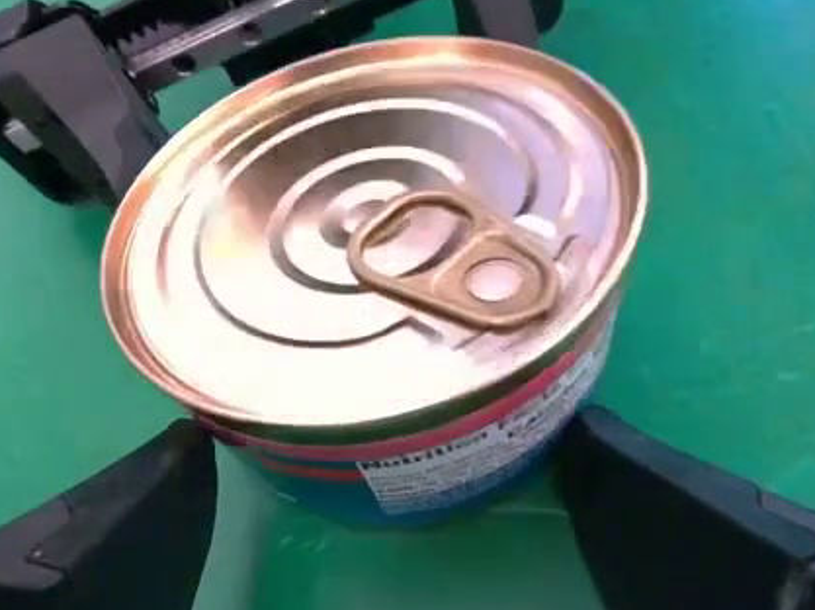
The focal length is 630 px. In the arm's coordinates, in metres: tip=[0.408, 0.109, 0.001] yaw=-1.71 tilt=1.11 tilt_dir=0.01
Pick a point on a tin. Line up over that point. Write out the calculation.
Tin: pixel (374, 233)
Going straight down, the gripper lands at: (392, 437)
Gap right in the image ≈ 0.005 m, ignoring height (the point only appears left of the landing spot because of the viewpoint)
Gap up in the image ≈ 0.015 m
Image right, in the arm's axes = (cos(yaw), sin(yaw)) = (cos(-1.71), sin(-1.71)) = (-0.139, -0.990)
Image up, in the arm's axes = (-sin(yaw), cos(yaw)) = (0.990, -0.139)
Move = gap right * image right + gap up * image up = 0.005 * (-0.139, -0.990) + 0.015 * (0.990, -0.139) = (0.014, -0.007) m
Goal = tip + move = (0.408, 0.109) + (0.014, -0.007) = (0.422, 0.102) m
Distance to move = sqrt(0.014^2 + (-0.007)^2) = 0.016 m
Lined up before the move (within 0.02 m)? 0.016 < 0.02, so yes
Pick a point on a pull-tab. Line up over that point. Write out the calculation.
Pull-tab: pixel (444, 290)
Going straight down, the gripper lands at: (392, 437)
Gap right in the image ≈ 0.014 m
Gap up in the image ≈ 0.003 m
Image right, in the arm's axes = (cos(yaw), sin(yaw)) = (cos(-1.71), sin(-1.71)) = (-0.139, -0.990)
Image up, in the arm's axes = (-sin(yaw), cos(yaw)) = (0.990, -0.139)
Move = gap right * image right + gap up * image up = 0.014 * (-0.139, -0.990) + 0.003 * (0.990, -0.139) = (0.001, -0.014) m
Goal = tip + move = (0.408, 0.109) + (0.001, -0.014) = (0.409, 0.095) m
Distance to move = sqrt(0.001^2 + (-0.014)^2) = 0.014 m
Lined up before the move (within 0.02 m)? 0.014 < 0.02, so yes
